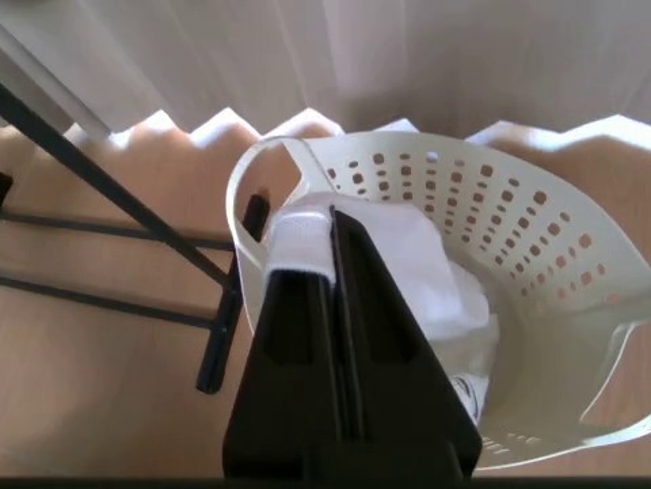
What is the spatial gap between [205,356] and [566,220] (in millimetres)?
608

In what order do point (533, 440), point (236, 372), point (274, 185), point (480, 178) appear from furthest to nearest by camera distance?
point (274, 185)
point (236, 372)
point (480, 178)
point (533, 440)

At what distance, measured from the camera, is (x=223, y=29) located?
2.422ft

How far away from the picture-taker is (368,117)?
2.886 ft

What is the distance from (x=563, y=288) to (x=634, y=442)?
282 millimetres

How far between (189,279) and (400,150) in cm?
52.5

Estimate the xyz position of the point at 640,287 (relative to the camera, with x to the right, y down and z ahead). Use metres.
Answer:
(0.294, 0.040, 0.435)

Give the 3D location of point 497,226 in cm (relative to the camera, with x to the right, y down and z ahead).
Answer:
(24.0, -2.5, 64.2)

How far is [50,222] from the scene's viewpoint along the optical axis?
100.7cm

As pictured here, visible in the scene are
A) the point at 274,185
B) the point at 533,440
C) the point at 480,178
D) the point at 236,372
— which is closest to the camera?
the point at 533,440

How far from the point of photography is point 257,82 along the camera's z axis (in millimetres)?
845

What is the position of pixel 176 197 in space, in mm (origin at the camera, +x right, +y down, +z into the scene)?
(-336, -105, 981)

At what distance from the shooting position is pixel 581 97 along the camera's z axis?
2.434ft

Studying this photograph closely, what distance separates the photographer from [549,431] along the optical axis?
431 mm

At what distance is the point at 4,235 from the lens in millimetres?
1039

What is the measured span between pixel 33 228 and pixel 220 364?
628 millimetres

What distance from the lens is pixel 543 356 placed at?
59.9 cm

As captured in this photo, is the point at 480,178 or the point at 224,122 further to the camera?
the point at 224,122

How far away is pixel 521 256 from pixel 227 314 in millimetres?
504

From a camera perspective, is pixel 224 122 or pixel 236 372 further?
pixel 224 122

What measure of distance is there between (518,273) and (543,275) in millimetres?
64

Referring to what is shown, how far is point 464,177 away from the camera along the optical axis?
59.4 centimetres
